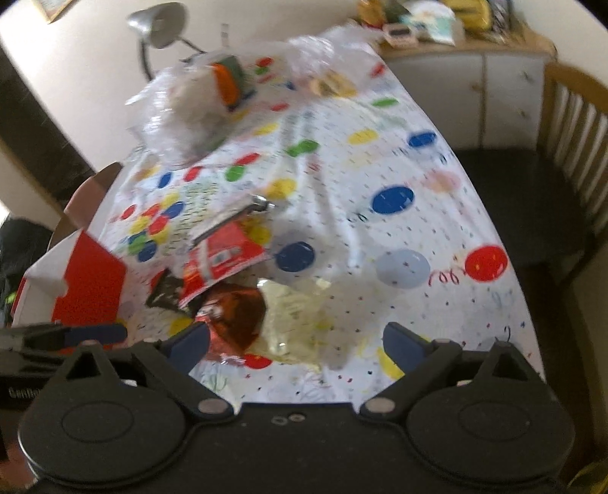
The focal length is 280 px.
What's the distance to the spot at pixel 412,291 from the camera position? In centimeters, please.
Answer:
In this image, the depth of the spot at pixel 412,291 is roughly 24.2 cm.
How far from the camera would you say the brown packet at 235,315 is? In centimeters, please.
Answer:
The brown packet at 235,315 has a depth from the camera of 22.8 cm.
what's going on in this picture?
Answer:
a two-fingered gripper is held over a table with a balloon-print tablecloth, with some shiny packets, a red and white box and plastic bags on it.
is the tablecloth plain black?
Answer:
no, it's white with colourful balloon shapes printed on it.
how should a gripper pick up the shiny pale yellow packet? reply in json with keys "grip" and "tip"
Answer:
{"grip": "gentle pinch", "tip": "close slowly on the middle so the wrapper doesn't tear or get crushed"}
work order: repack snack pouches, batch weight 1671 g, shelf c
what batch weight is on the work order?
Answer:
1671 g
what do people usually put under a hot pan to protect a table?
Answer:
a trivet or heat mat
